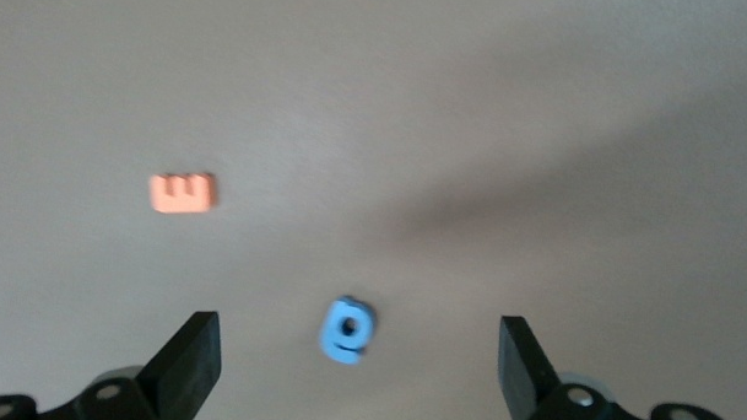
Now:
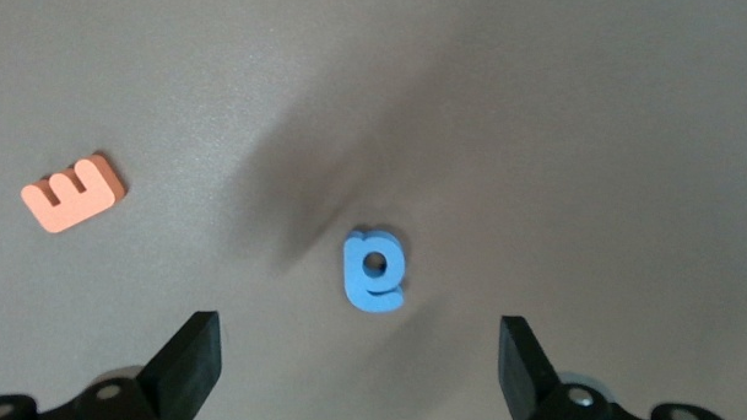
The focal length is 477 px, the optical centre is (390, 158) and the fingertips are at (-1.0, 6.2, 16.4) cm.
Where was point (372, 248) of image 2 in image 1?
[351, 314]
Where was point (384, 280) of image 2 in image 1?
[350, 340]
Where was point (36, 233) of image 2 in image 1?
[146, 206]
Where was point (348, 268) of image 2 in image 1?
[329, 321]
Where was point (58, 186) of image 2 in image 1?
[175, 183]
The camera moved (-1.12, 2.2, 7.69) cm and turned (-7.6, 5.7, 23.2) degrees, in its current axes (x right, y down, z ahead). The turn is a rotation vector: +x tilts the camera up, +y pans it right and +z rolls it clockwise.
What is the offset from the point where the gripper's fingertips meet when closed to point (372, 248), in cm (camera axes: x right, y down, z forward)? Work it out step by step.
In image 1: (351, 314)
Lens distortion: small
Corrected for the turn = (351, 314) rotated by (7.6, -5.7, -23.2) degrees = (357, 261)
Parallax in x = 357 - 372 = -15 px
Pixels from centre = 357 - 390 = -33 px
Depth = (focal length * move right - pixels from centre * move ahead) / parallax = (477 * (-1.12) - (-33) * 7.69) / (-15) = (-534.24 - (-253.77)) / (-15) = -280.47 / (-15) = 18.7 cm
Right of the camera = (x - centre x) * depth / focal length = (372 - 390) * 18.7 / 477 = -0.7 cm
Down from the camera = (y - centre y) * depth / focal length = (248 - 158) * 18.7 / 477 = 3.5 cm
Offset = (right, down, depth) - fingertips = (-0.7, 3.5, 18.7) - (-1.0, 6.2, 16.4) = (0.3, -2.7, 2.3) cm
Between the fingers? no
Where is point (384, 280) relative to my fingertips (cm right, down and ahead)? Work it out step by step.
In image 1: (350, 340)
Lens distortion: small
Corrected for the turn = (350, 340) rotated by (7.6, -5.7, -23.2) degrees = (366, 283)
Parallax in x = 366 - 384 = -18 px
Pixels from centre = 366 - 390 = -24 px
Depth = (focal length * move right - pixels from centre * move ahead) / parallax = (477 * (-1.12) - (-24) * 7.69) / (-18) = (-534.24 - (-184.56)) / (-18) = -349.68 / (-18) = 19.4 cm
Right of the camera = (x - centre x) * depth / focal length = (384 - 390) * 19.4 / 477 = -0.2 cm
Down from the camera = (y - centre y) * depth / focal length = (280 - 158) * 19.4 / 477 = 5.0 cm
Offset = (right, down, depth) - fingertips = (-0.2, 5.0, 19.4) - (-1.0, 6.2, 16.4) = (0.8, -1.2, 3.0) cm
Between the fingers? no
